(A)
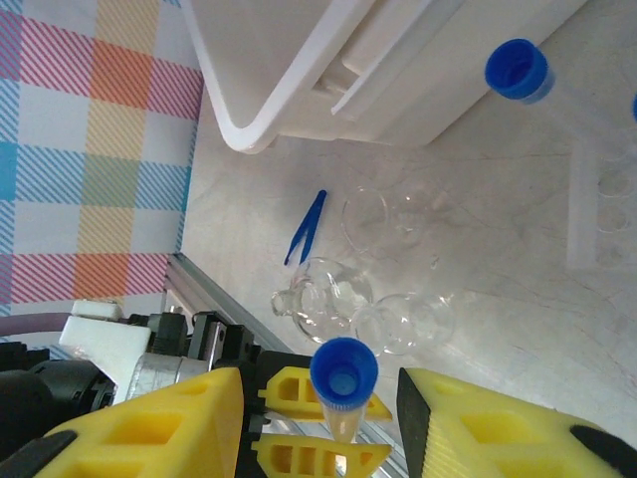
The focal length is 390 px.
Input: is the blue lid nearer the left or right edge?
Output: Right
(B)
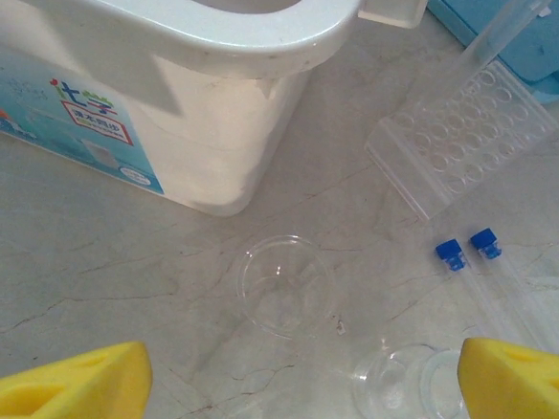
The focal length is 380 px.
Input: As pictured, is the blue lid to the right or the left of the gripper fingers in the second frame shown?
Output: Right
